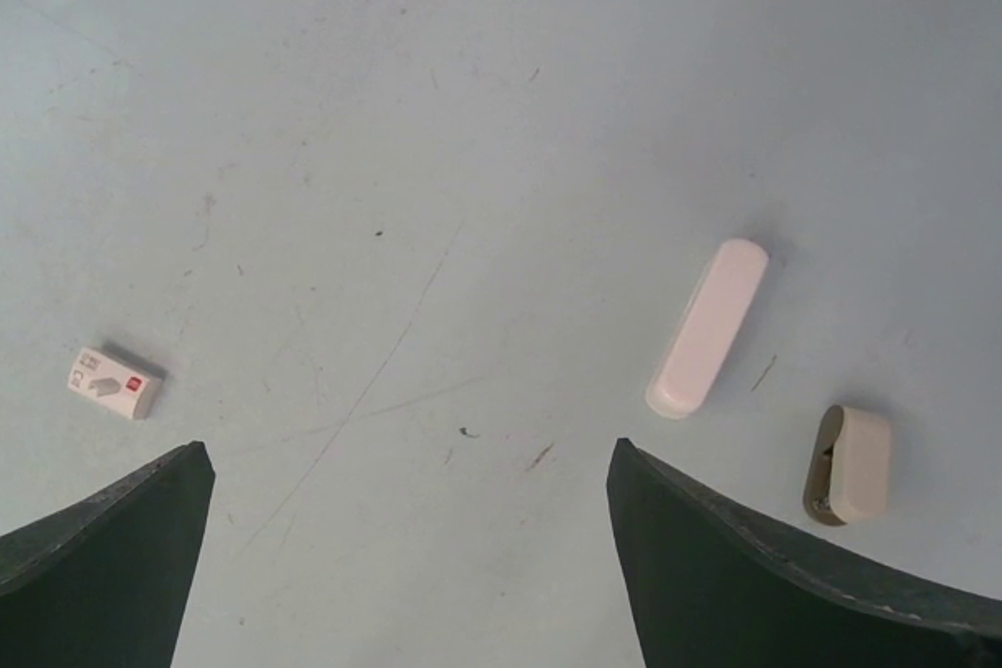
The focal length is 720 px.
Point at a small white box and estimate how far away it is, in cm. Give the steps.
Pixel: (108, 382)
Edges: (73, 367), (151, 401)
Apparent size = √((151 − 73)² + (401 − 367)²) = 85 px
Real size ≈ 5.8 cm
Distance = focal length × real size ÷ apparent size = 720 × 5.8 ÷ 85 = 49.1 cm
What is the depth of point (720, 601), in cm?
9.5
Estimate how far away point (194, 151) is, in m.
0.500
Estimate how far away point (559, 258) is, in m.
0.450
